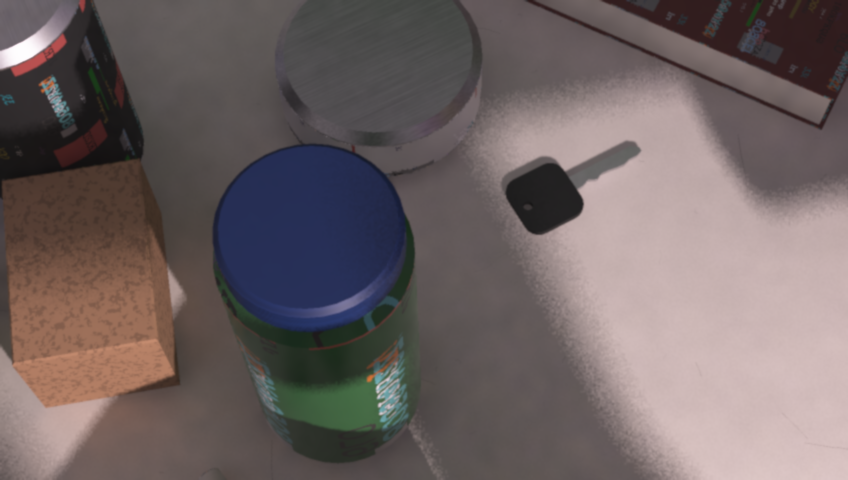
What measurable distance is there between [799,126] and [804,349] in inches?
3.97

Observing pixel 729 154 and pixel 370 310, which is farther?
pixel 729 154

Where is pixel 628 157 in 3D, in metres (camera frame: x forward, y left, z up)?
(0.591, -0.085, 0.034)

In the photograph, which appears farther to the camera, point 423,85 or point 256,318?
point 423,85

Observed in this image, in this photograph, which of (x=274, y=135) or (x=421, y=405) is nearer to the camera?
(x=421, y=405)

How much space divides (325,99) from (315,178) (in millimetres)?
147

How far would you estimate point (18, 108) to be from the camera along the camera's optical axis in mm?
500

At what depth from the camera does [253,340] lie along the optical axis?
435 millimetres

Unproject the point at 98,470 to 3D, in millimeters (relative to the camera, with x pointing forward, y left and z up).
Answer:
(539, 124, -88)

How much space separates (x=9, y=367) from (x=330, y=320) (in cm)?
20.0

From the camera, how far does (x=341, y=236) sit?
41.7 centimetres

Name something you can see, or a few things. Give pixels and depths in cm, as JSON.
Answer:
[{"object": "can", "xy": [381, 78], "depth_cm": 57.1}, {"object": "box", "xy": [88, 284], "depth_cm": 51.9}]

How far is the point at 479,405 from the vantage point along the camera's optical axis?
0.548m

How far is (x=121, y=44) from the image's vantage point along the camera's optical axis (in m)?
0.621

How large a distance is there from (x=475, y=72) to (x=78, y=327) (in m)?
0.187

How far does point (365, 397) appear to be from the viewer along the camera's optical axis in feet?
1.556

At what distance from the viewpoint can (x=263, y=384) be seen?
0.477 meters

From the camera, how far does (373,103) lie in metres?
0.566
